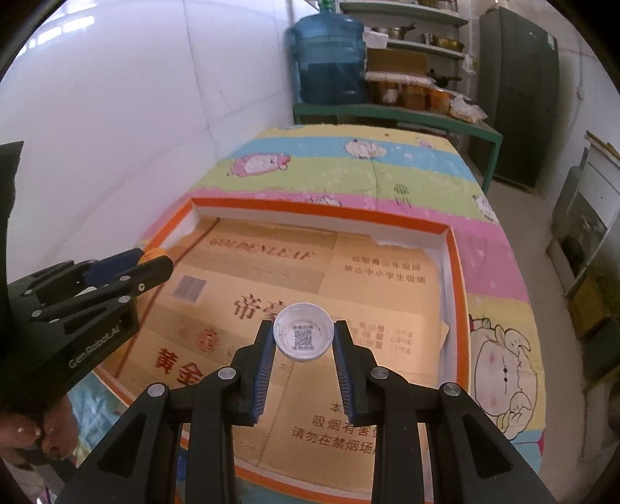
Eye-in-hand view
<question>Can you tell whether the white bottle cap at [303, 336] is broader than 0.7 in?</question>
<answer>Yes</answer>
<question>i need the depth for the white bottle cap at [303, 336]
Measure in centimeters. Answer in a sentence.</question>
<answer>The estimated depth of the white bottle cap at [303, 336] from the camera is 11.4 cm.</answer>
